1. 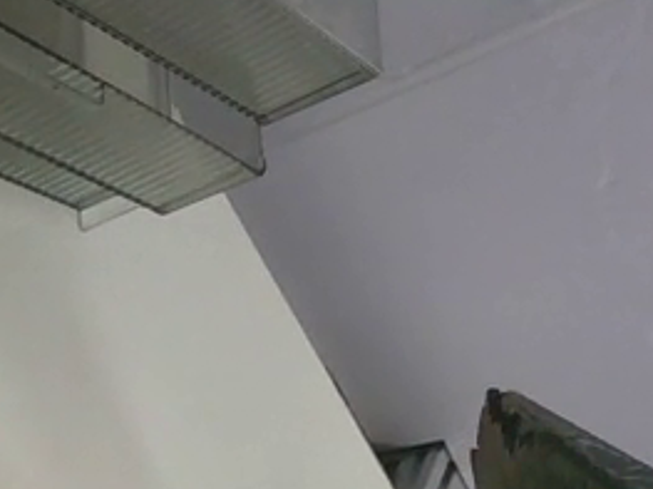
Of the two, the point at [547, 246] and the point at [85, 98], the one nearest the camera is the point at [85, 98].
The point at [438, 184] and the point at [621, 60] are 11.5 cm apart.
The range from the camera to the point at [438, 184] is 60.3 cm.
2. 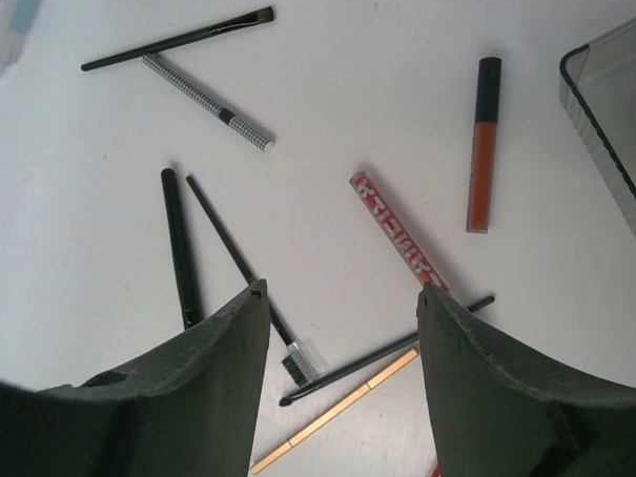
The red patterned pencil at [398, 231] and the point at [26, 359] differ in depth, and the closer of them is the red patterned pencil at [398, 231].
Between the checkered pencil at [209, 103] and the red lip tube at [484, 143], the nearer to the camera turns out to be the red lip tube.
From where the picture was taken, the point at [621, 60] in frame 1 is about 54.2 cm away.
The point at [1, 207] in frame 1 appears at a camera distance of 42.4 cm.
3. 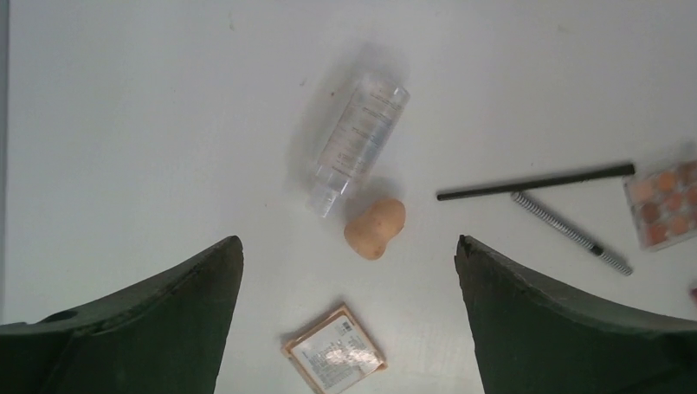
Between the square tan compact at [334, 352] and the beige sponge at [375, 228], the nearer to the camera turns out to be the beige sponge.
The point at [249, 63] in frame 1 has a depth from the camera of 36.2 cm.
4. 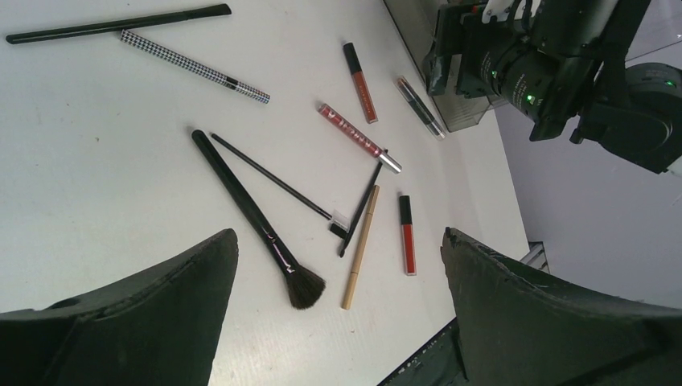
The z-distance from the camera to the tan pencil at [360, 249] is 39.7 cm.
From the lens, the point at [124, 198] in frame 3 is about 32.2 cm away.
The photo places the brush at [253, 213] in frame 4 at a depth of 30.8 cm.
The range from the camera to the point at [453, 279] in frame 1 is 62.8 cm.
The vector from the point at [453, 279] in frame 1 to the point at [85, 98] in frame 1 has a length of 33.7 cm.
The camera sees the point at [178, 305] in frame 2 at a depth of 35.3 cm.
